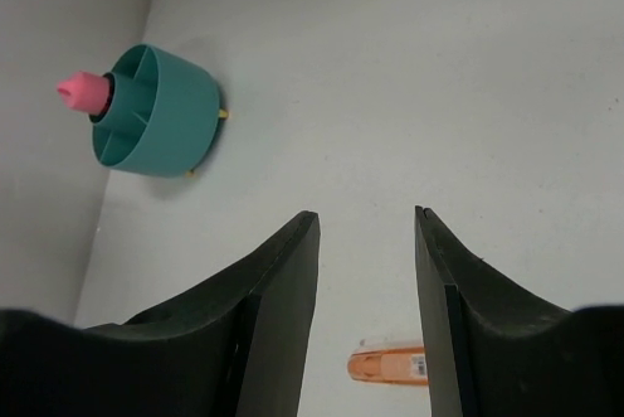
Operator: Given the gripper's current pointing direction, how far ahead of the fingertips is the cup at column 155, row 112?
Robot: 28.5 cm
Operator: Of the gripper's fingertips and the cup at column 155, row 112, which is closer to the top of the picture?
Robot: The cup at column 155, row 112
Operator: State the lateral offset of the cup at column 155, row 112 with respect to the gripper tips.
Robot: Left by 23.1 cm
